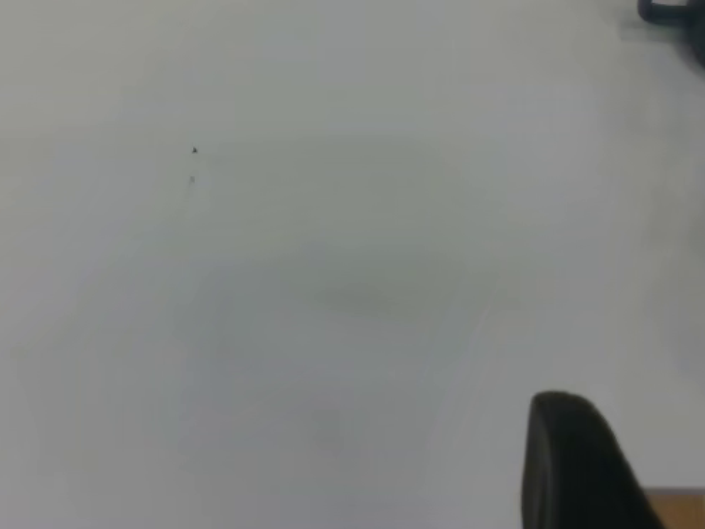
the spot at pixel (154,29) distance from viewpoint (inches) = 22.7
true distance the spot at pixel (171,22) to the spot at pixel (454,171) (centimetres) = 21.6
